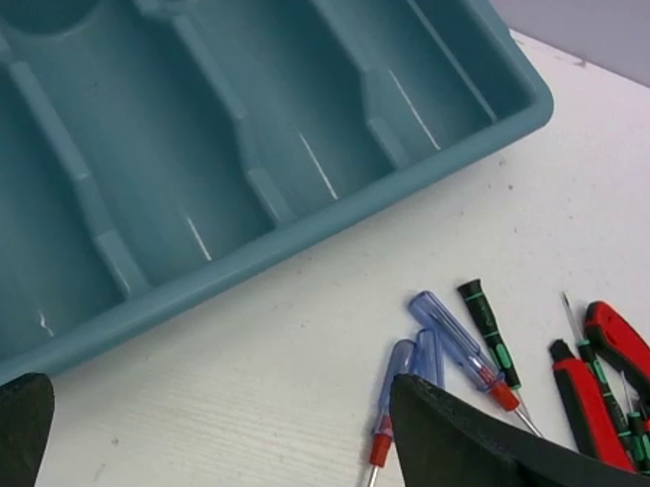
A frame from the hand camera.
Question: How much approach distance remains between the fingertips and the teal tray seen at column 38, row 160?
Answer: Around 24.5 centimetres.

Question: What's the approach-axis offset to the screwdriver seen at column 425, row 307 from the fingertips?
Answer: Around 21.6 centimetres.

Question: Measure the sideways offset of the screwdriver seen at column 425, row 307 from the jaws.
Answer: Right 15.5 centimetres.

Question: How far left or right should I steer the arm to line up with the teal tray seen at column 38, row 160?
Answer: Left 13.3 centimetres.

